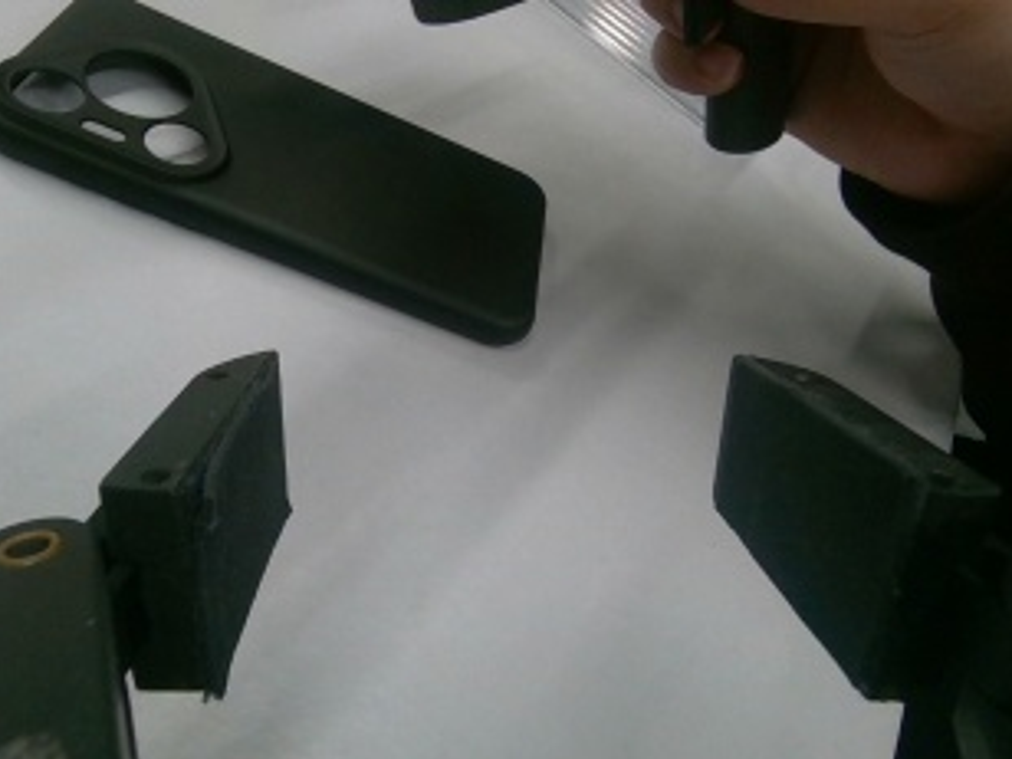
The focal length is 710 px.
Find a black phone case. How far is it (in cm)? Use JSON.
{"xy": [330, 188], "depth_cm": 21.3}
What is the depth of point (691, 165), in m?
0.316
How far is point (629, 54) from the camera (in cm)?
35.0
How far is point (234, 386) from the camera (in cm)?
9.2
